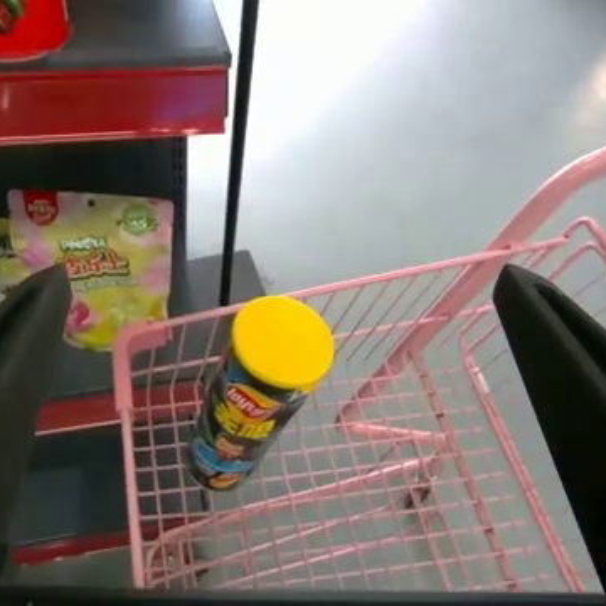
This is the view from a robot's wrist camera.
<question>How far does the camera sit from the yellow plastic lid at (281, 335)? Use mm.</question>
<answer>347mm.</answer>
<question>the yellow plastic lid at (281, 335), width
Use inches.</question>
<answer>2.6in.</answer>
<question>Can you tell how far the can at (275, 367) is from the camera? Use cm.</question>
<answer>33.7cm.</answer>
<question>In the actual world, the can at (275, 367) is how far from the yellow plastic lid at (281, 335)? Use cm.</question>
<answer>2.2cm.</answer>
